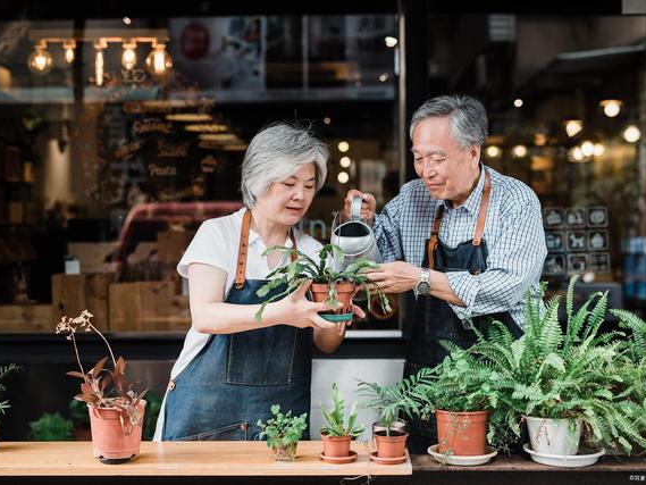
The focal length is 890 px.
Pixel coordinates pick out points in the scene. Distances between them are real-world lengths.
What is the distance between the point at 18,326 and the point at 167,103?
8.55 feet

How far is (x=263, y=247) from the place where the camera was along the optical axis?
2754 millimetres

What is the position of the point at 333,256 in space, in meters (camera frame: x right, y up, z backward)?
(0.03, -0.04, -2.60)

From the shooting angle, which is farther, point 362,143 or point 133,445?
point 362,143

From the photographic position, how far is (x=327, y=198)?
7867 millimetres

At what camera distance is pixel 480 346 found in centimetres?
244

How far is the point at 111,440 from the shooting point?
2.25 meters

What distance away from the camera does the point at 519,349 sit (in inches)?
89.6

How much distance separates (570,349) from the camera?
2.36m

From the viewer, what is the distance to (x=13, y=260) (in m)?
7.01

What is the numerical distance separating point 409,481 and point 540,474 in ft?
1.12

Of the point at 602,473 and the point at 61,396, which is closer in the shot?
the point at 602,473

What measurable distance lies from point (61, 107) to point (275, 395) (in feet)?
18.9

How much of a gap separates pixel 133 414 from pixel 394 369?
2.73 m

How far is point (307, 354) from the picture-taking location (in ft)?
9.20

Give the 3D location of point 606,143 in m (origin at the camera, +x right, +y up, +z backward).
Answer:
(3.06, 1.07, -9.59)

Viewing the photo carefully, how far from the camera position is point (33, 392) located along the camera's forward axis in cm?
526

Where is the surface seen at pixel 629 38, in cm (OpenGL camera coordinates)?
(325, 217, -942)

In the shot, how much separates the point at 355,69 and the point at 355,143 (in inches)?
33.7

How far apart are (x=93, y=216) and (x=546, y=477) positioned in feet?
19.7

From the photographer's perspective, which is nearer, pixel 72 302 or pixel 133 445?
pixel 133 445

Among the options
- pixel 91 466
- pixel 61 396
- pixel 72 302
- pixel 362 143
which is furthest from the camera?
pixel 362 143

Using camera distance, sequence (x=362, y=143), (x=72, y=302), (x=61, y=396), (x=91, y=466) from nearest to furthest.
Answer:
(x=91, y=466) < (x=61, y=396) < (x=72, y=302) < (x=362, y=143)
